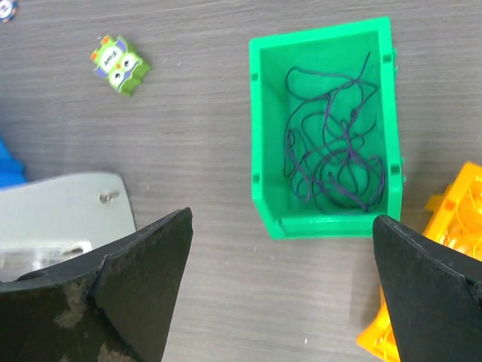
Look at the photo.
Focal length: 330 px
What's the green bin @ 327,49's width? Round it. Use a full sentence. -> For the green bin @ 327,49, the width is 12 centimeters.
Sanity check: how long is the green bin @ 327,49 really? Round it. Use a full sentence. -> The maximum extent of the green bin @ 327,49 is roughly 18 centimeters.
